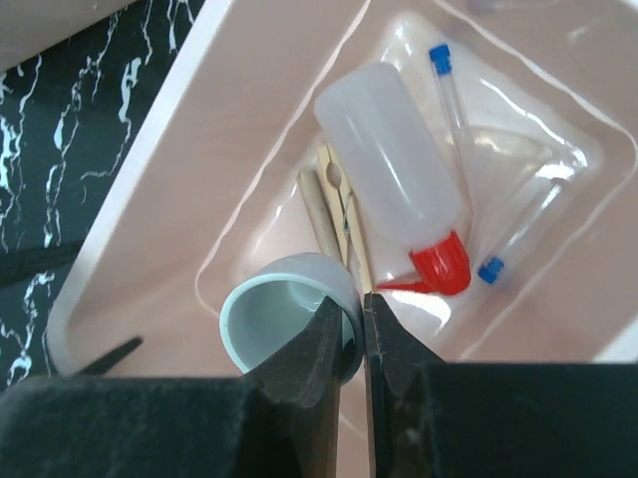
Between the surface at (607, 276) and the surface at (378, 66), the greater distance from the camera belongs to the surface at (378, 66).
In this image, the depth of the surface at (189, 203) is roughly 0.26 m.
Between the surface at (315, 336) and the surface at (218, 229), the object deeper in the scene is the surface at (218, 229).
From the look of it, the surface at (387, 137) is 0.25 m from the camera.
The surface at (503, 56) lies at roughly 0.25 m from the camera.
